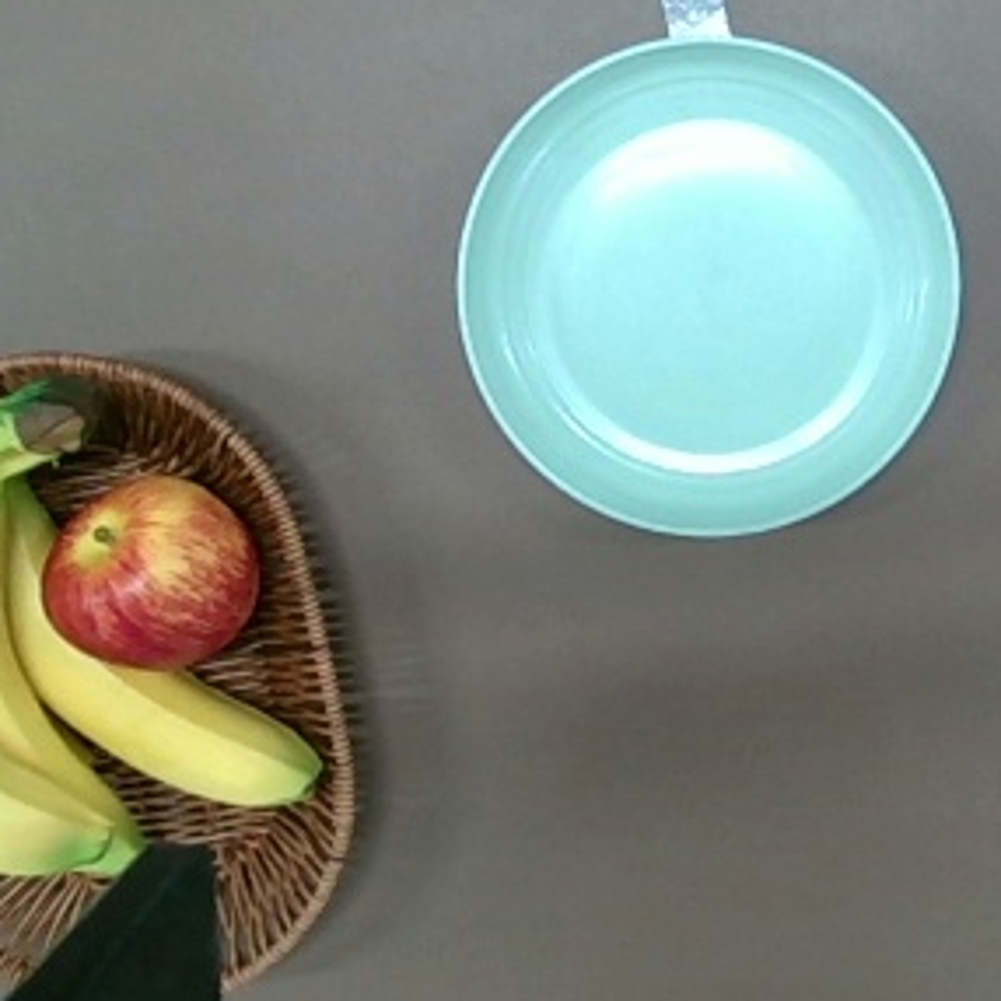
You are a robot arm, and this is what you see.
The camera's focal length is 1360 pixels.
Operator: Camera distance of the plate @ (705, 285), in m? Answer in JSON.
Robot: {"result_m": 0.552}
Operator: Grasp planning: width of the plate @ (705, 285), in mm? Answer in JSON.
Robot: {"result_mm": 198}
